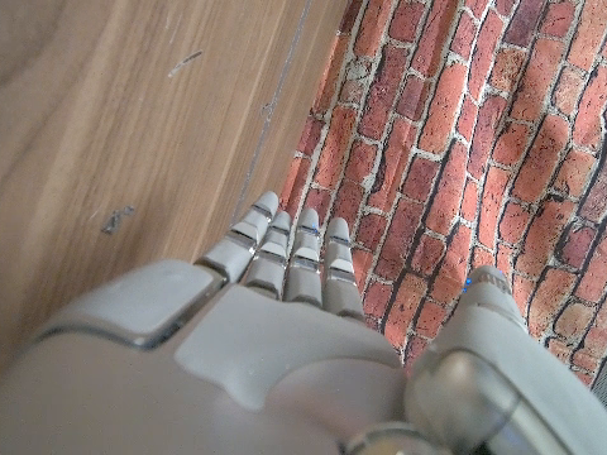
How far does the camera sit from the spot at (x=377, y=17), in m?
Somewhere near 0.630 metres.
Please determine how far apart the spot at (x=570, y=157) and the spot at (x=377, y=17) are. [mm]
Around 509 millimetres.
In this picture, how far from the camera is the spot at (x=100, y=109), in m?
Depth: 0.150 metres.
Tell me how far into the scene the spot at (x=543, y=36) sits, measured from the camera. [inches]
I'd say 23.3 inches.
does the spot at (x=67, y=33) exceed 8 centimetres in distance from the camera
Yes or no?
yes
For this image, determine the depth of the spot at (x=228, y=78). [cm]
Close to 25.7 centimetres.
